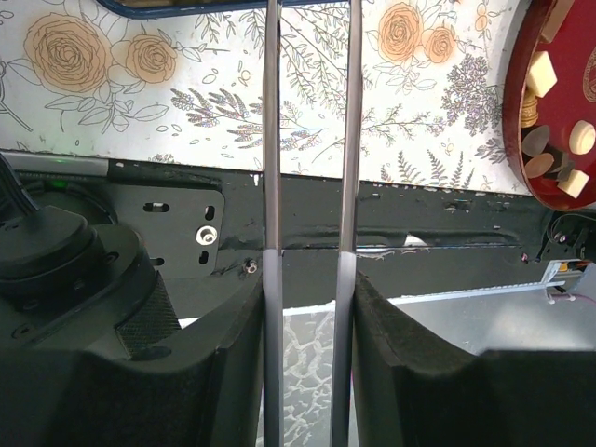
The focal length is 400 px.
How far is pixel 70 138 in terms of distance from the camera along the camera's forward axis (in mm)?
234

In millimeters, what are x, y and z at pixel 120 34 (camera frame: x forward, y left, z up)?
(223, 97, 103)

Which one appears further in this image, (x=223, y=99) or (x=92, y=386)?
(x=223, y=99)

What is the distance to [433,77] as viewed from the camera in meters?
0.318

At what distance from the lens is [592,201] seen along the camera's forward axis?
456 millimetres

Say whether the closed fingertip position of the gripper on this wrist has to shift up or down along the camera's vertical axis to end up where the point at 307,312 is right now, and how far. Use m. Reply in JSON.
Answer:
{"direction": "down", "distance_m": 0.061}

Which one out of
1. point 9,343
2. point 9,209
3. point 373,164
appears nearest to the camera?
point 9,343

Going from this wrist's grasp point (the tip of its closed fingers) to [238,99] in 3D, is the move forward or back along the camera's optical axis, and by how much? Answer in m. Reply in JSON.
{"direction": "forward", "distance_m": 0.114}

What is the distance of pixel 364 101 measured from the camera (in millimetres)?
302

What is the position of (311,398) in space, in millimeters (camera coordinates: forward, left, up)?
(422, -15, -186)

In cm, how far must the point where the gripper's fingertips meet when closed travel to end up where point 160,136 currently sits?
15.7

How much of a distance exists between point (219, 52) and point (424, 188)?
0.215m

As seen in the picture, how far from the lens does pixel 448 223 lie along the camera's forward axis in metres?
0.398

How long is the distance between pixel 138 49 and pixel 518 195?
1.296 feet

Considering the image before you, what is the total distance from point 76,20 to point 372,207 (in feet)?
0.798

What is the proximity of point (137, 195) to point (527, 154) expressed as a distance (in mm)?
347

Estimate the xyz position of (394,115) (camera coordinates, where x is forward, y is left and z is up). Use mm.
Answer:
(318, -77, 87)

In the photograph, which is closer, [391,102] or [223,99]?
[223,99]

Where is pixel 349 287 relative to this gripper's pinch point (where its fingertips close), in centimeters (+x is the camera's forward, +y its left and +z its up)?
(-3.2, -1.1, 0.2)

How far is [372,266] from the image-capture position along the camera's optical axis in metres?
0.376

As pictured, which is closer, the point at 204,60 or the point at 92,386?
the point at 92,386

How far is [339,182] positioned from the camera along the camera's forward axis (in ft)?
1.060

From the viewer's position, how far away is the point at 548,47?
34.9cm

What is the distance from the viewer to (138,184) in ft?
0.841

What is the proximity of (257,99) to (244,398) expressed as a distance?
212 millimetres

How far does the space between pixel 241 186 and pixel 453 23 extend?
0.207m

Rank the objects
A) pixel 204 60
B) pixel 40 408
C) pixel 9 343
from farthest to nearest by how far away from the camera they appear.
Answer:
pixel 204 60 → pixel 9 343 → pixel 40 408
